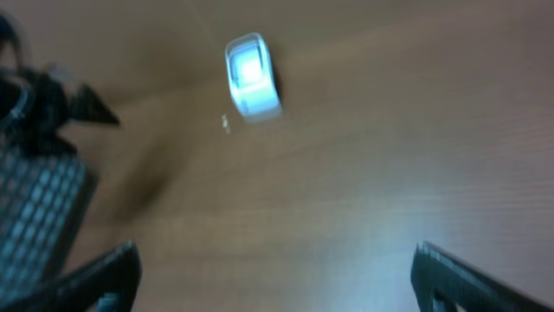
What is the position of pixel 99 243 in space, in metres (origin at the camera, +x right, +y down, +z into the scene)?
(-0.375, 0.190, 0.598)

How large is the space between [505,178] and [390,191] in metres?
0.138

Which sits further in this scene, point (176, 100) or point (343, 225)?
point (176, 100)

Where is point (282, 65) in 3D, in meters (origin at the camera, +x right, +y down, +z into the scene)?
(0.018, -0.201, 0.633)

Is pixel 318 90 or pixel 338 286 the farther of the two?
pixel 318 90

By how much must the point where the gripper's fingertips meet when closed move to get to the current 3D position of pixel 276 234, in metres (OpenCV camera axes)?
(0.004, 0.091, 0.350)

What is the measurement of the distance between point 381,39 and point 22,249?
2.639ft

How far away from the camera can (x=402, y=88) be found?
18.82 inches

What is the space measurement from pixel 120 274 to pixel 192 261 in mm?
437

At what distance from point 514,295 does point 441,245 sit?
1.108ft

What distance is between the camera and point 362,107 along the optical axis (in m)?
0.493

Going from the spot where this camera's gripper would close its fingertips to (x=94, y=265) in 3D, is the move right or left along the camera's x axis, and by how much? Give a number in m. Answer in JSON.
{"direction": "left", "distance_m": 0.047}

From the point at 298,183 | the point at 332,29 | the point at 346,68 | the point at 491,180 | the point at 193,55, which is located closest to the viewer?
the point at 491,180

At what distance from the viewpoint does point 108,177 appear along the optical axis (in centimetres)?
69.9

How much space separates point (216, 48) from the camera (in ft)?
2.218

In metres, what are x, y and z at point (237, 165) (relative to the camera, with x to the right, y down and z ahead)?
(-0.071, 0.022, 0.545)

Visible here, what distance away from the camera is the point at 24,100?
373 mm

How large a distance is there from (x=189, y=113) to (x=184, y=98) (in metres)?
0.067

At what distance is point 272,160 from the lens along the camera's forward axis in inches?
20.41

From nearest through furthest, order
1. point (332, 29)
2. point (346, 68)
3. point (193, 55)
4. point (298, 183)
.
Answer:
point (298, 183), point (346, 68), point (332, 29), point (193, 55)

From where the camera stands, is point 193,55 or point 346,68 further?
point 193,55

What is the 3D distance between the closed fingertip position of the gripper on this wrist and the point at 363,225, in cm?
33.5

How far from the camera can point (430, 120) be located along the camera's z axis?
1.416 ft

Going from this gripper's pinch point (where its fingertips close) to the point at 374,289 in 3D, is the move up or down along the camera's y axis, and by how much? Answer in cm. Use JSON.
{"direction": "down", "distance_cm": 13.6}

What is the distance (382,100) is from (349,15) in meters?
0.224

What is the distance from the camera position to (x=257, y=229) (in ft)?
1.520

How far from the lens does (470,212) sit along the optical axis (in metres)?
0.352
